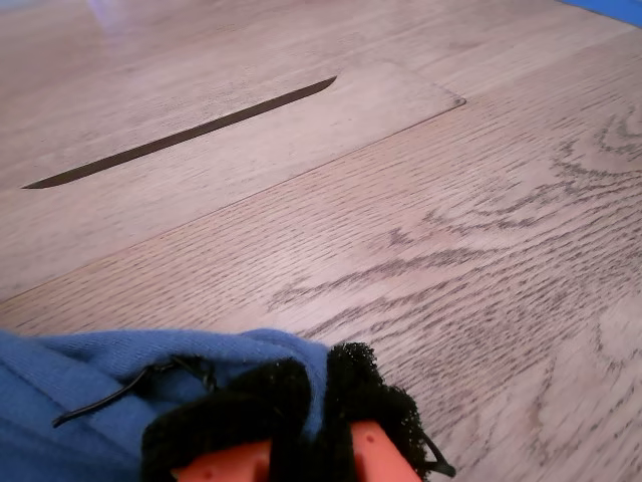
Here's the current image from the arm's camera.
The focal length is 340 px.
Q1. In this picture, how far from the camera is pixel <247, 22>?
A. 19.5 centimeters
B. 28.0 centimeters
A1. B

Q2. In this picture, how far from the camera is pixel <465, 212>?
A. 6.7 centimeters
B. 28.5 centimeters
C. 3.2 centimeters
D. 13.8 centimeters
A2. D

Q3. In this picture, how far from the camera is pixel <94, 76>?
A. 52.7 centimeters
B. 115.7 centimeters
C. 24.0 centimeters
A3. C

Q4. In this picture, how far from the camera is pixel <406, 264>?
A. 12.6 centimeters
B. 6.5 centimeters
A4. A

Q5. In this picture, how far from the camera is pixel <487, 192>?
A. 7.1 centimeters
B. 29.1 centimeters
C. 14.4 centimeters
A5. C

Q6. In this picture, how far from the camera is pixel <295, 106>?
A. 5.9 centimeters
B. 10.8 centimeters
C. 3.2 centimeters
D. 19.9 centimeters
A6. D

